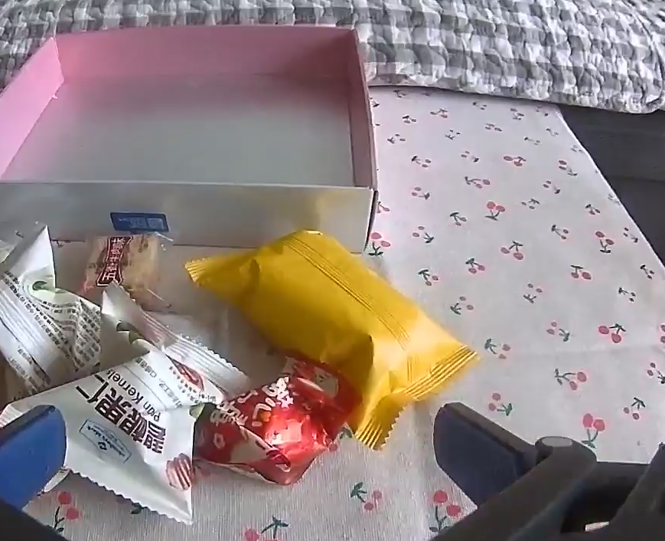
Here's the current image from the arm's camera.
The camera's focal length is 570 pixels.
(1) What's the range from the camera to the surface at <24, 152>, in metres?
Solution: The depth is 0.359 m.
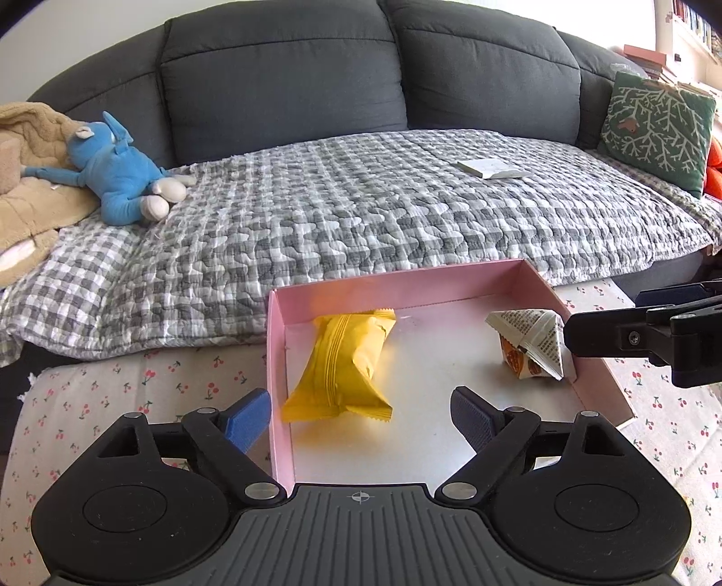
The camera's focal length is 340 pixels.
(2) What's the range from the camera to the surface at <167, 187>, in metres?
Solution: The depth is 0.457 m.
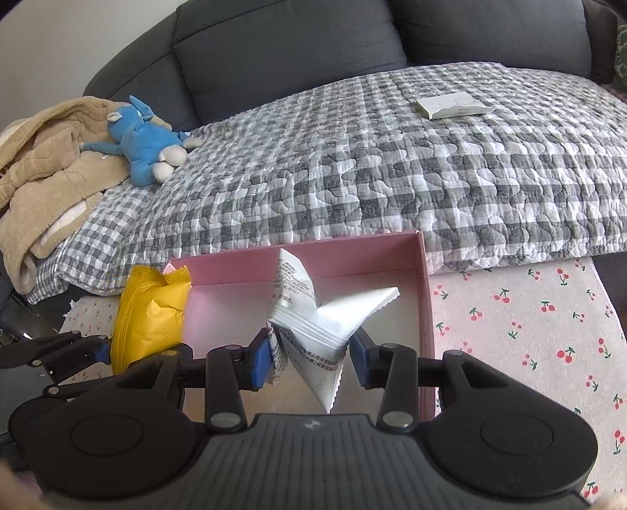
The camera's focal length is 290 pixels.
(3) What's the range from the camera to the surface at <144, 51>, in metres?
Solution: The depth is 0.616 m.
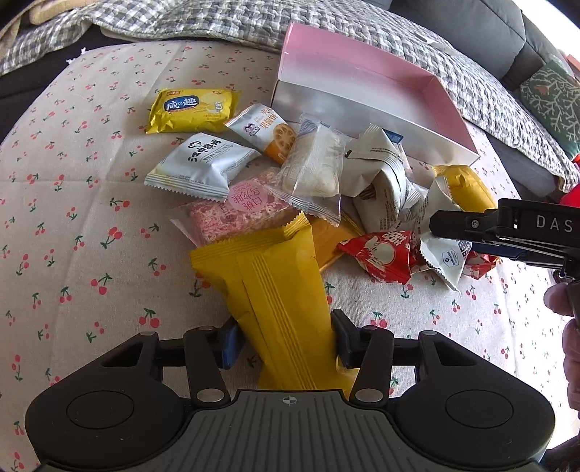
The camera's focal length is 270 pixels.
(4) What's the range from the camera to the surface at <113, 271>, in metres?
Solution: The depth is 0.155 m.
